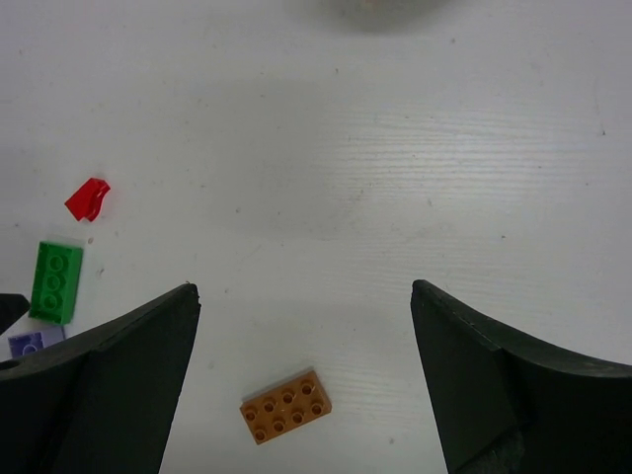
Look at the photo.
### would 0.024 meters of forward travel leave the gripper short of the small lilac brick at (23,345)
Return a boolean.
True

### Can you tell how far the small green lego at (57,267) is from the camera?
0.316 meters.

### The small lilac brick at (23,345), relative to the gripper: left side or right side?
Left.

